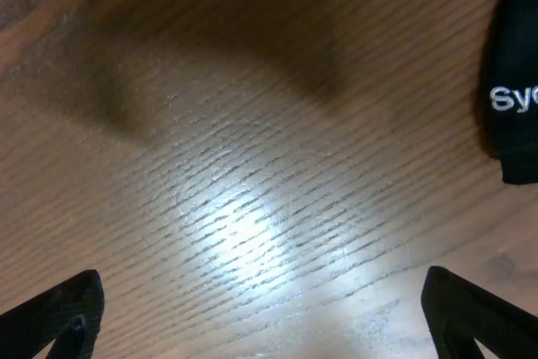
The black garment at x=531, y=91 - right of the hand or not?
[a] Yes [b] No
a

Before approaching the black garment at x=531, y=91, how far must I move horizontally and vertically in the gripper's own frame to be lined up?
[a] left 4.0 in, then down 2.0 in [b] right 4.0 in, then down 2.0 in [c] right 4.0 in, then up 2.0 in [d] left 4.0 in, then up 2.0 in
c

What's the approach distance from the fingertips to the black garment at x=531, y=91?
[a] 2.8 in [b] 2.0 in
b

